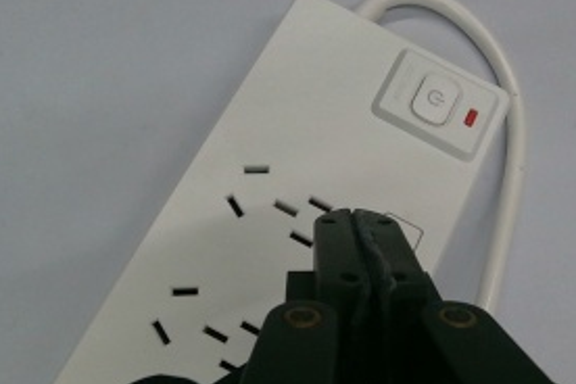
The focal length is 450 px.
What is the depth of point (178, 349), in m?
0.131
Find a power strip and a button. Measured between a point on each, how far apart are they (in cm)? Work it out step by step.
Power strip: pixel (360, 124), depth: about 15.1 cm
Button: pixel (437, 97), depth: about 15.3 cm
Difference in the image plane: about 2.8 cm
Depth difference = 15.3 - 15.1 = 0.2 cm
Distance = sqrt(difference in the image plane^2 + depth difference^2) = sqrt(2.8^2 + 0.2^2) = 2.8 cm
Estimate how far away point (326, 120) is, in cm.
15.0
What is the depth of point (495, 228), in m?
0.162
